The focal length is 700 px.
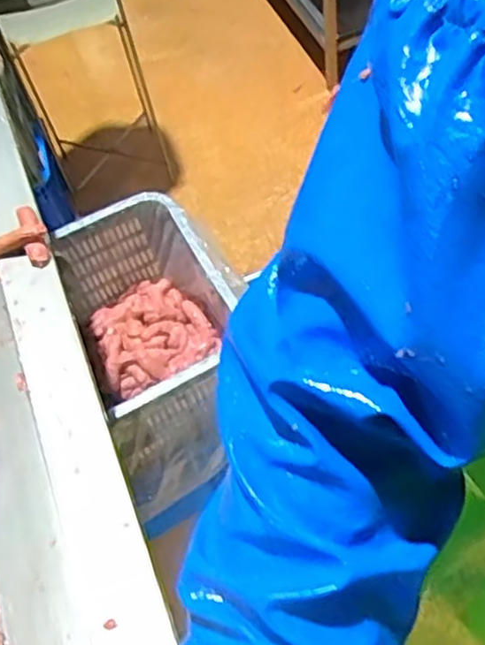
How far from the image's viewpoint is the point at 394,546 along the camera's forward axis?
0.290 m

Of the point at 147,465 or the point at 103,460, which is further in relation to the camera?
the point at 147,465

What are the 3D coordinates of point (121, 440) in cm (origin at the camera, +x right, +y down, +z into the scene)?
(-17.0, 16.6, 104.0)

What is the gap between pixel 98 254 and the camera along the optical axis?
4.065 ft

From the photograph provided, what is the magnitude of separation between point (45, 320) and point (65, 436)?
0.166m

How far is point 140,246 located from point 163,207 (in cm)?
12.1

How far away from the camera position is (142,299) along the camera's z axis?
1.236 meters

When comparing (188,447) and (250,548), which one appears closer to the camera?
(250,548)

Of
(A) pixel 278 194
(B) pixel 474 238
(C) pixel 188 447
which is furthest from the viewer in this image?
(A) pixel 278 194

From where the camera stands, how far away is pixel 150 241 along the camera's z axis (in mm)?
1273

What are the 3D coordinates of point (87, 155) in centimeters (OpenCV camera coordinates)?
(-40.4, -43.8, 185.2)

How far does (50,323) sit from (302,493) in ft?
2.170

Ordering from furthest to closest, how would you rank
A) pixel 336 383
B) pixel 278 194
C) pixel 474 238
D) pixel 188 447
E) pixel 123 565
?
pixel 278 194 > pixel 188 447 > pixel 123 565 > pixel 336 383 > pixel 474 238

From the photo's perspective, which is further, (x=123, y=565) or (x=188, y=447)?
(x=188, y=447)

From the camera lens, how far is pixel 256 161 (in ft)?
6.447

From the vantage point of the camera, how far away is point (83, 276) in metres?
1.258

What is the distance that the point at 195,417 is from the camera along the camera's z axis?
110.5 cm

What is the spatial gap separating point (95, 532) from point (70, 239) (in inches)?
22.69

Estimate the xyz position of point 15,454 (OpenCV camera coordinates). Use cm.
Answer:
(-25.3, 14.7, 83.3)

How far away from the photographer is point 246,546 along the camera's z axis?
28.4cm

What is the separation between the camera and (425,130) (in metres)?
0.207

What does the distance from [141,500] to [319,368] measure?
3.093 feet

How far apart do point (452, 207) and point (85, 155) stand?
69.10 inches
